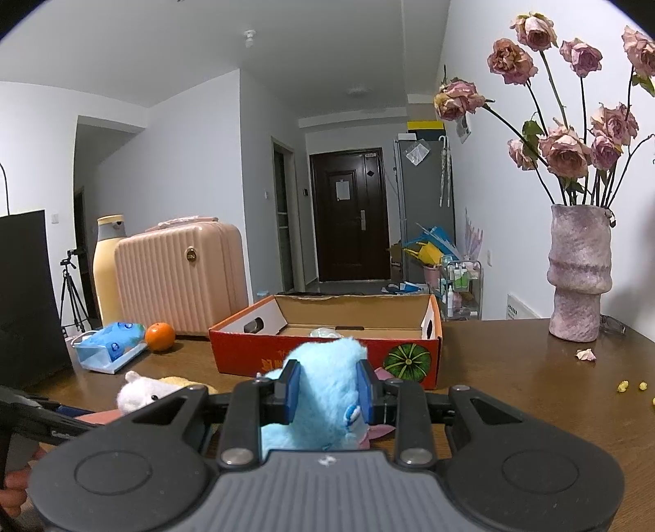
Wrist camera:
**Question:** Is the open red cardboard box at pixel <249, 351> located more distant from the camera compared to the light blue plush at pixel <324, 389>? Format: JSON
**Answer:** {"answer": true}

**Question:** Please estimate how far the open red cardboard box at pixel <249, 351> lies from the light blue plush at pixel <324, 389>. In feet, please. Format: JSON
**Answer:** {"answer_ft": 1.1}

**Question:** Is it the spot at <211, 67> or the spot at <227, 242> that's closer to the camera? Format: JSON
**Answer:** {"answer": "spot at <227, 242>"}

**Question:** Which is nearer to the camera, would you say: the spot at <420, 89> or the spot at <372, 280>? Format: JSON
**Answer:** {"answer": "spot at <420, 89>"}

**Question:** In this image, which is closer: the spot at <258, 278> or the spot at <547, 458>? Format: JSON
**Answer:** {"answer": "spot at <547, 458>"}

